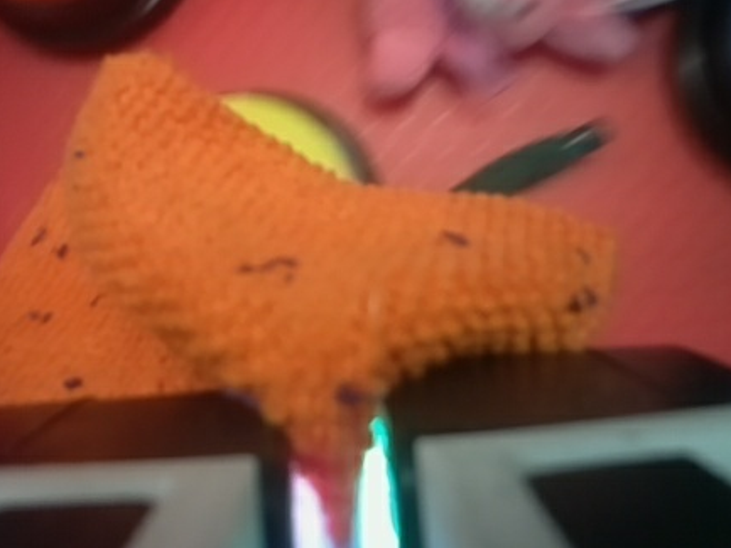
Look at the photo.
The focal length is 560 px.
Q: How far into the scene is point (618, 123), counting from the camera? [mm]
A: 182
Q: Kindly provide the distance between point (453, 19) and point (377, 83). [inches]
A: 1.1
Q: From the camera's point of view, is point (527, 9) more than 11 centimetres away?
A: Yes.
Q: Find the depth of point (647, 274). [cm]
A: 18.3
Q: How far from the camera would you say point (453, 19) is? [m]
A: 0.159
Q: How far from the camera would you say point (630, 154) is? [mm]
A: 182
